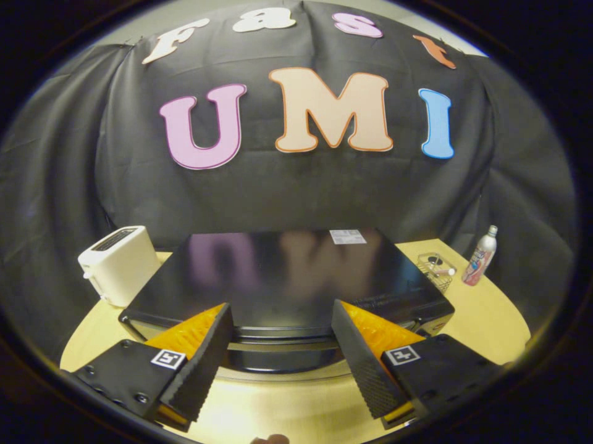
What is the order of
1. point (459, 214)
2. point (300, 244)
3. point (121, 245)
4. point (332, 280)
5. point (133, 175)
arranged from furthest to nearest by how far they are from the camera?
point (459, 214) > point (133, 175) > point (121, 245) > point (300, 244) > point (332, 280)

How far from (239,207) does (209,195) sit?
10.5 centimetres

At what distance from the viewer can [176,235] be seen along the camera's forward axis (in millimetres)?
613

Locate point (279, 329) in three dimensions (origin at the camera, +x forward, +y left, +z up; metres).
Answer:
(0.134, 0.012, -0.094)

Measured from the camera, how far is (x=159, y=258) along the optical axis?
0.550 m

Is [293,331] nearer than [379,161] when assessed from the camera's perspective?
Yes

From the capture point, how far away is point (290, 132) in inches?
19.44

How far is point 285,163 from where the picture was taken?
1.748ft

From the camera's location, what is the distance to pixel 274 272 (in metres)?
0.206

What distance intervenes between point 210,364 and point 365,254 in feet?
0.707

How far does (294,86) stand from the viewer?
0.432 m

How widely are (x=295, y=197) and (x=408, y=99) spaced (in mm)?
531

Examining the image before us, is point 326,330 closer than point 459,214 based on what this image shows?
Yes

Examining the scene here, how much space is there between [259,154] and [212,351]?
531 millimetres

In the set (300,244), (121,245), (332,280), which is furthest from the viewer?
(121,245)

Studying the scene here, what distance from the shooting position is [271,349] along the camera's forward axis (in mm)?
123

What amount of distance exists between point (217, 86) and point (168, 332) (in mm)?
652

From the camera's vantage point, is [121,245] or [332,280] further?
[121,245]

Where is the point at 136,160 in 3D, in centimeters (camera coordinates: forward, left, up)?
(50.1, 54.3, 25.2)

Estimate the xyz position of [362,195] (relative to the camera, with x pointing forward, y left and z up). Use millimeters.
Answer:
(578, -198, 91)

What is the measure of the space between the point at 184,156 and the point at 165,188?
0.455ft

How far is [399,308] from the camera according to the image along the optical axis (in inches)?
5.76

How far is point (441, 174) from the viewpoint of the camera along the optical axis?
554mm
